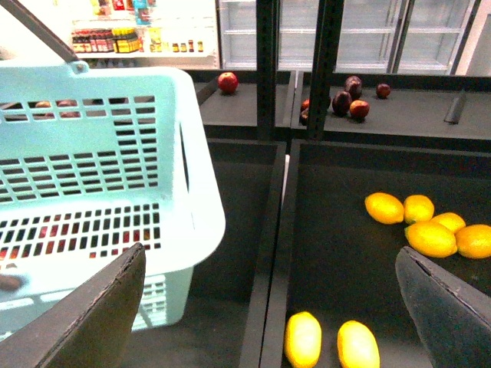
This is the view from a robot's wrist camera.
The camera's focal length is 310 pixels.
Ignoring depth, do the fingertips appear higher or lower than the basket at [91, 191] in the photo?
The fingertips are lower in the photo.
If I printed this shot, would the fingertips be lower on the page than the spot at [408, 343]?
No.
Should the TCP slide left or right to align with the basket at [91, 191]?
Left, I think.
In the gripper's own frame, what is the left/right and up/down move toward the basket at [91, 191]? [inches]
Move 9.6 inches left and 6.5 inches down.
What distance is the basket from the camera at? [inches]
Its depth is about 18.1 inches.
